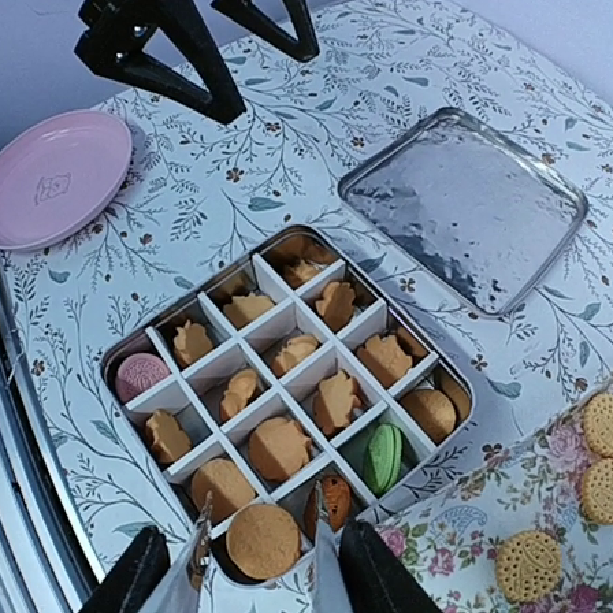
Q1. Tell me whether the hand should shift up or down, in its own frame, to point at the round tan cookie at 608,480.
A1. Down

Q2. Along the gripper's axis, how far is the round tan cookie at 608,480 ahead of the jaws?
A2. 10.3 cm

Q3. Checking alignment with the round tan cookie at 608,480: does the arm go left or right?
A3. Right

